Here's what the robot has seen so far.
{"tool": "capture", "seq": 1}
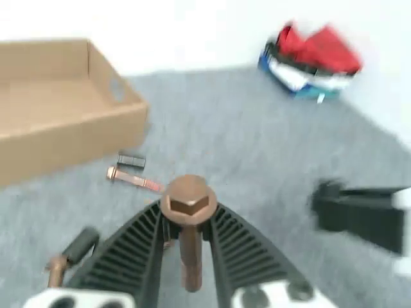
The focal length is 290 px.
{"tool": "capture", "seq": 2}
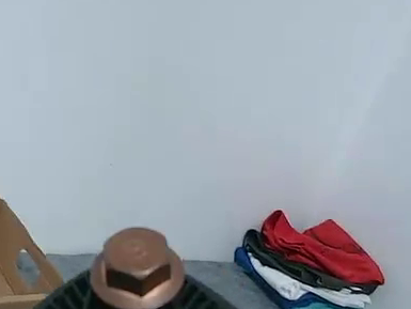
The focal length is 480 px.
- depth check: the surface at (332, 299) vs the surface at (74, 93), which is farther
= surface at (332, 299)
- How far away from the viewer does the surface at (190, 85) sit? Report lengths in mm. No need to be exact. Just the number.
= 627
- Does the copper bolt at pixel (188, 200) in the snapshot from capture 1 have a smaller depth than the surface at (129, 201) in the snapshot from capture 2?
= yes
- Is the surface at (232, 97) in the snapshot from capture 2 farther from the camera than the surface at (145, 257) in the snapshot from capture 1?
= yes
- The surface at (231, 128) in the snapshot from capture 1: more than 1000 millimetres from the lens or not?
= no
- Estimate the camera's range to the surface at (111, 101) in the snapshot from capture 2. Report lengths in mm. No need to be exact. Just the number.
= 571
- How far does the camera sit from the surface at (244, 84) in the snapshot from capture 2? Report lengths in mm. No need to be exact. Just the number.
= 676
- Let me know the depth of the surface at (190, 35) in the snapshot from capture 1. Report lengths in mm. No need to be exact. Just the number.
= 563
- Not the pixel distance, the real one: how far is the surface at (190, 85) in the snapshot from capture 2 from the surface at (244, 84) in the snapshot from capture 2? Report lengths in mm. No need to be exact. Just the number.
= 88
